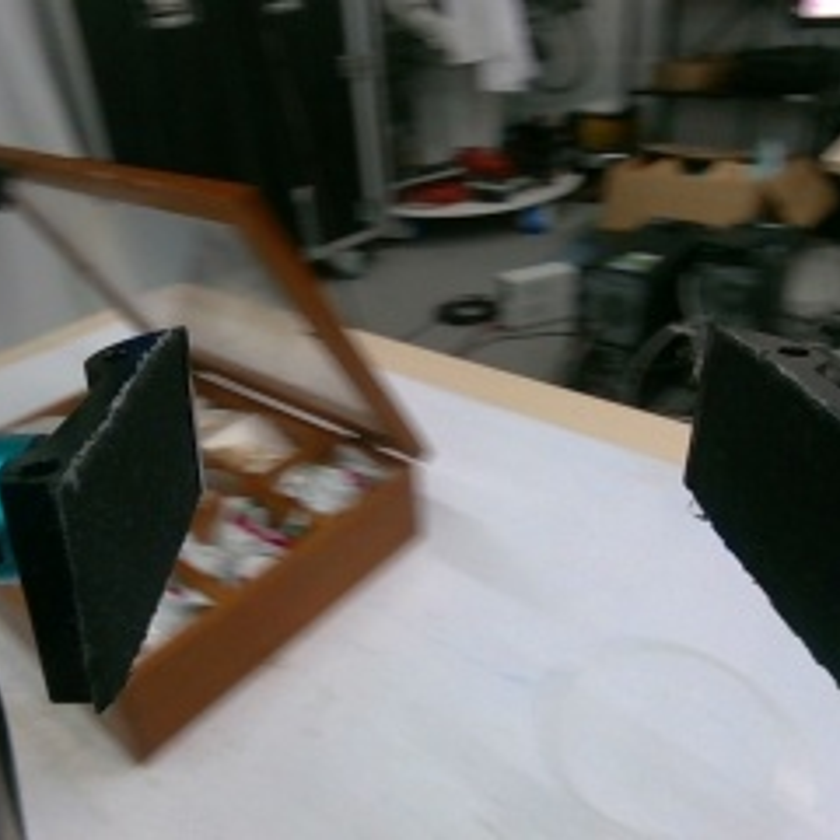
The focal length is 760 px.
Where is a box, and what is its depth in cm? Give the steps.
Pixel: (712, 194)
Opposite edges: (603, 194), (834, 190)
Size in the image = √((834 - 603)² + (194 - 190)²) = 231 px
True size ≈ 74.2 cm
Depth = focal length × true size / size in the image = 760 × 74.2 / 231 = 244.1 cm
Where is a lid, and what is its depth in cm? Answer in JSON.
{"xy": [232, 288], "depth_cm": 36.8}
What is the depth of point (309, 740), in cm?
33.7
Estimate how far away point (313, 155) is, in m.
2.559
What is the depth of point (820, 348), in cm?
189.6
